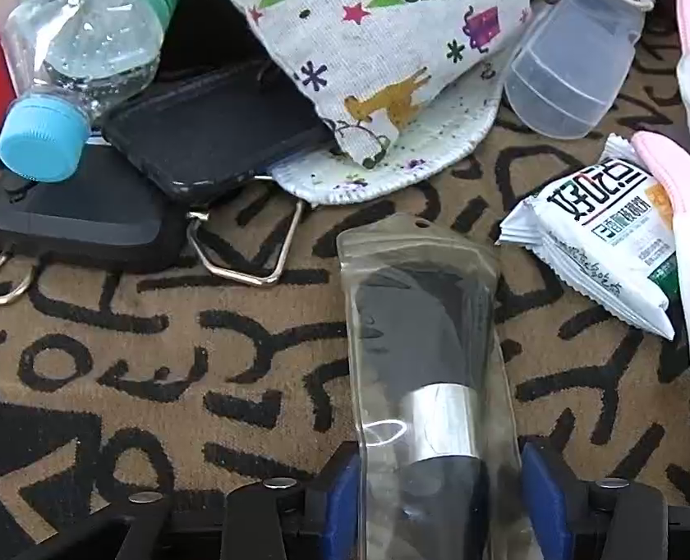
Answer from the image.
Find the depth of the spot at (641,190). [cm] Reply in plain English.
The z-distance from the camera to the spot at (641,190) is 19.2 centimetres.
What is the distance between the camera and the spot at (646,43), in cm? Reply in plain English.
Looking through the camera, the spot at (646,43) is about 30.0 centimetres away.
Give me the depth of the spot at (349,8). [cm] Reply in plain English.
The spot at (349,8) appears at a camera distance of 20.5 centimetres.
The spot at (484,96) is how far from the camera, in cm? Reply in plain English.
The depth at the spot at (484,96) is 25.3 centimetres.
Camera distance of the spot at (39,341), in cm? Reply in plain English.
The picture puts the spot at (39,341) at a depth of 19.2 centimetres.
Q: distance between the spot at (39,341) and the spot at (646,43), in cm? Reply in plain English.
A straight line from the spot at (39,341) to the spot at (646,43) would be 33.2 centimetres long.
